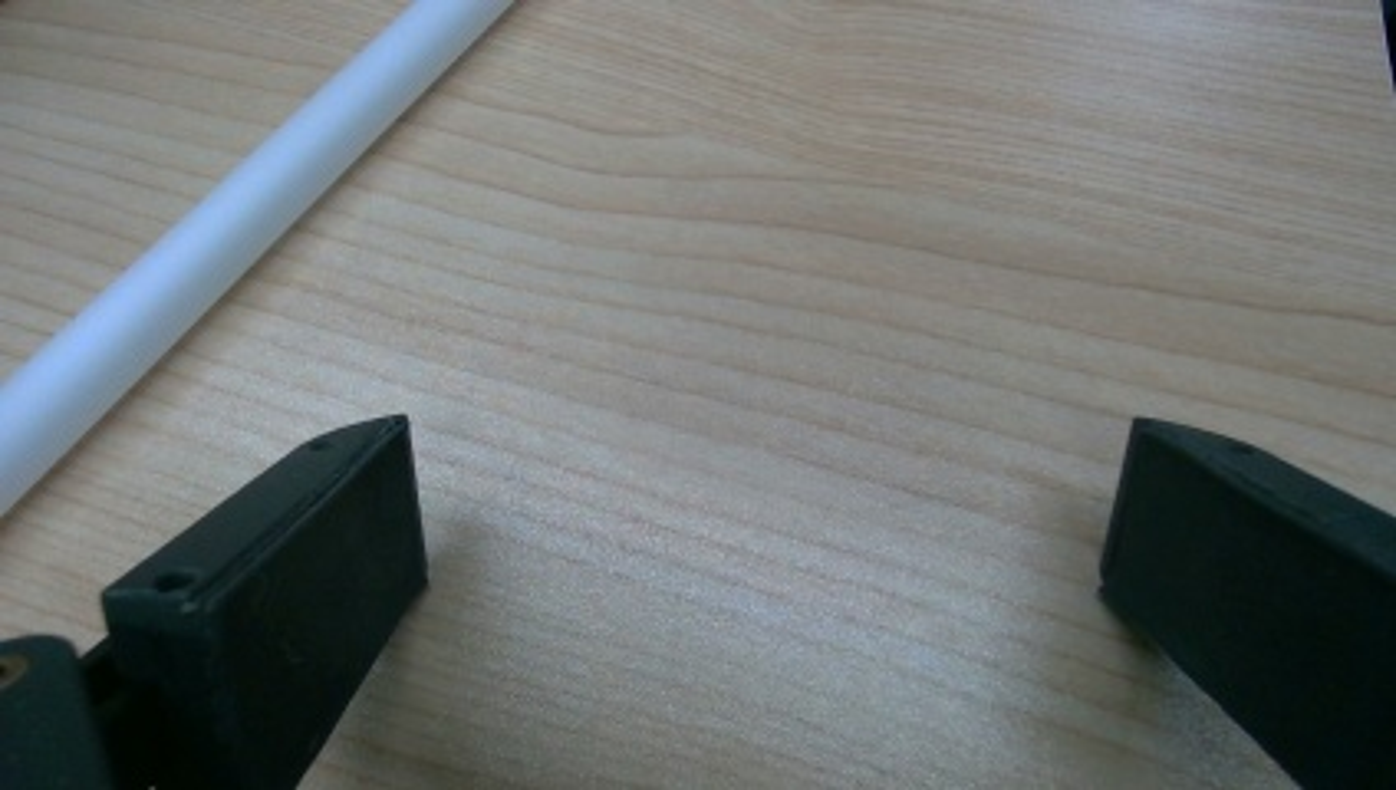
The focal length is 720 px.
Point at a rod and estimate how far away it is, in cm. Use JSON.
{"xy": [248, 199], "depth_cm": 12.0}
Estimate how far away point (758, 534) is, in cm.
10.4
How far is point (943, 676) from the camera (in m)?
0.095
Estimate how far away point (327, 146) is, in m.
0.128
